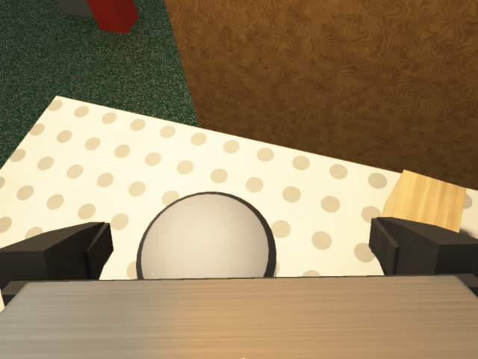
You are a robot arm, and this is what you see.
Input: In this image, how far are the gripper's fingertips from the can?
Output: Around 4.6 cm, I'd say.
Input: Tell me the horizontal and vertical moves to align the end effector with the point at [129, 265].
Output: Needs 9.1 cm left and 9.6 cm down to point at the point at [129, 265].
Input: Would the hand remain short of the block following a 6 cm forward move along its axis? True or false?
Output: true
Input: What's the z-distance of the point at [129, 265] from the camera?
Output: 30.4 cm, roughly.
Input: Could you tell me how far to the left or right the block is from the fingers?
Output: 12.8 cm right, roughly.
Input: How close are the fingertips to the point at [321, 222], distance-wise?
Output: Around 17.3 cm, I'd say.
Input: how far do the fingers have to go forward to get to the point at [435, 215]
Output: Close to 9.1 cm.
